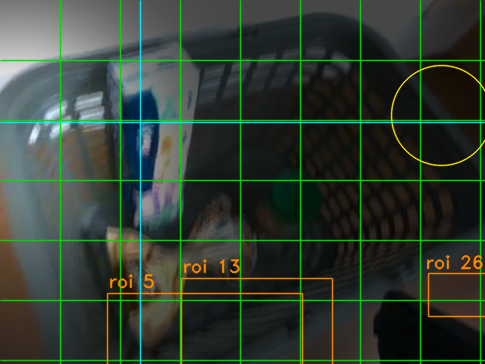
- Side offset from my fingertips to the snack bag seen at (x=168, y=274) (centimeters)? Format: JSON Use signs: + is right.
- {"right_cm": -3.8}
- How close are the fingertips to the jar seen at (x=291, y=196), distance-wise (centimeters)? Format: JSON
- {"estimate_cm": 40.2}
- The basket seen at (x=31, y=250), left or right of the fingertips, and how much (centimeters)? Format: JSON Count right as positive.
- {"right_cm": -11.7}
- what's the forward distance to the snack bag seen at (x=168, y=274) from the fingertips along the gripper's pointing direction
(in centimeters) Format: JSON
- {"estimate_cm": 31.5}
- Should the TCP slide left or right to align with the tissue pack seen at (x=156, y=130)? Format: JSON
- {"estimate": "left"}
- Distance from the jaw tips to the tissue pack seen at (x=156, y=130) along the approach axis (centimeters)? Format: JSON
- {"estimate_cm": 28.2}
